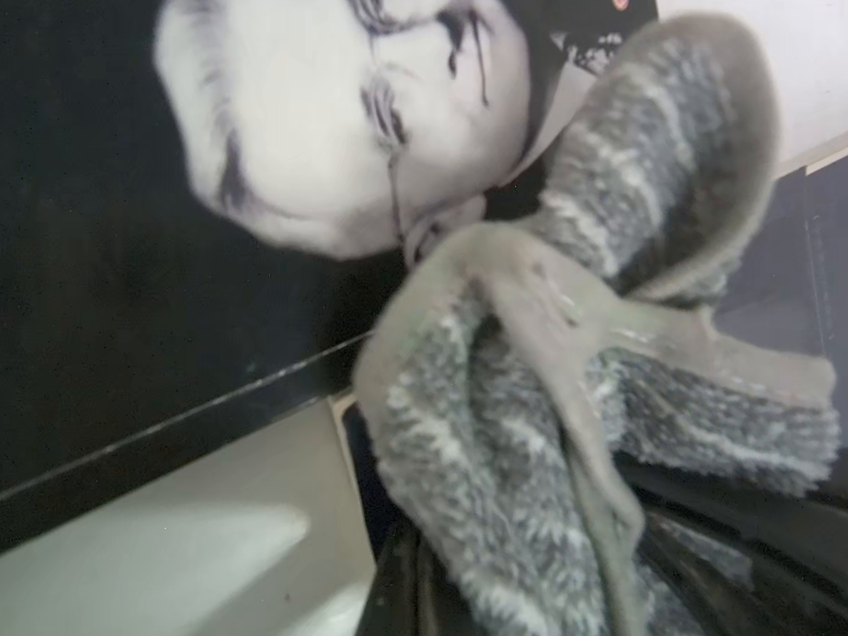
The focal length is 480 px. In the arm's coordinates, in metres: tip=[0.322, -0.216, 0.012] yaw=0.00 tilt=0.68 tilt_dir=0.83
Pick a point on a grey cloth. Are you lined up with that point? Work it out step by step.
Grey cloth: pixel (490, 467)
Spot straight below the gripper: (419, 544)
Offset right in the picture ≈ 0.002 m
Offset up in the picture ≈ 0.020 m
Picture right, in the arm's axes = (cos(yaw), sin(yaw)) = (cos(0.00), sin(0.00)) = (1.000, 0.000)
Picture up, in the arm's axes = (-sin(yaw), cos(yaw)) = (0.000, 1.000)
Move = offset right * picture right + offset up * picture up = 0.002 * (1.000, 0.000) + 0.020 * (0.000, 1.000) = (0.002, 0.020) m
Target = tip + move = (0.322, -0.216) + (0.002, 0.020) = (0.324, -0.196) m
Distance to move = sqrt(0.002^2 + 0.020^2) = 0.02010 m
Lined up (within 0.02 m)? 0.02010 >= 0.02, so no
